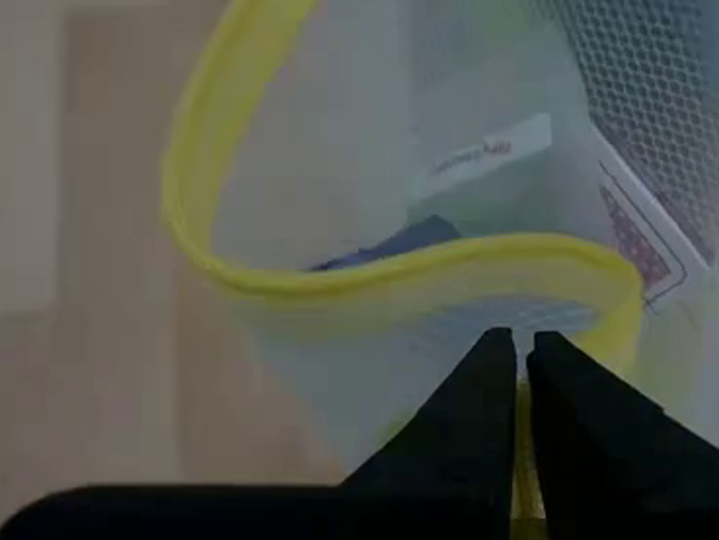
* **the spot at (2, 53) depth from viewpoint:** 290 mm
* **viewer distance to the spot at (228, 0):** 294 mm
* **the spot at (499, 338) camera range:** 99 mm
* **greater camera distance (the spot at (199, 478), the spot at (127, 100)):** The spot at (127, 100)
* **the spot at (246, 217) distance to camera:** 245 mm
* **the spot at (96, 260) camera range:** 261 mm
